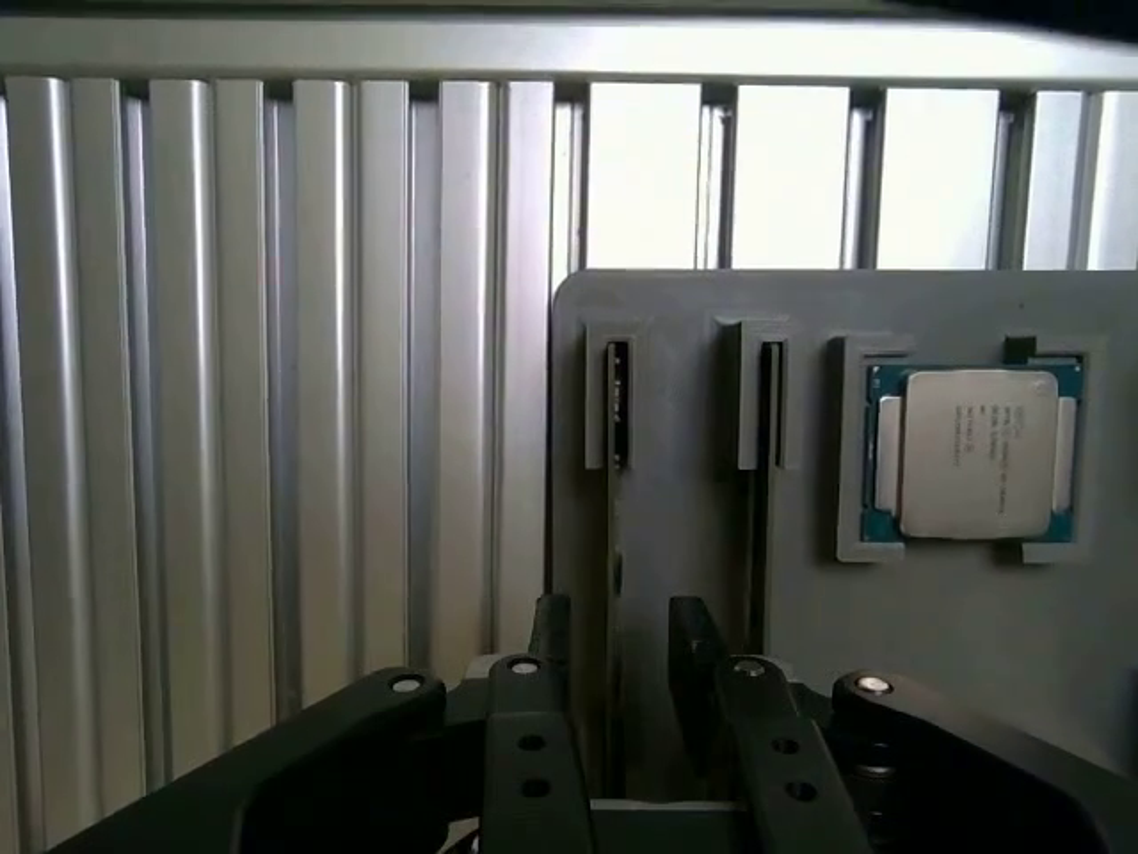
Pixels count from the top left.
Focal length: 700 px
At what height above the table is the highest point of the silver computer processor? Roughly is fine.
It reaches 0.02 m.
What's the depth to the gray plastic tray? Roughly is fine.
About 0.19 m from the camera.
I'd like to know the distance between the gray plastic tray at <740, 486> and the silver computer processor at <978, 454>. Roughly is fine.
Roughly 0.06 m in a straight line.
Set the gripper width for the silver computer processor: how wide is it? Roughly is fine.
Looks like 0.04 m.
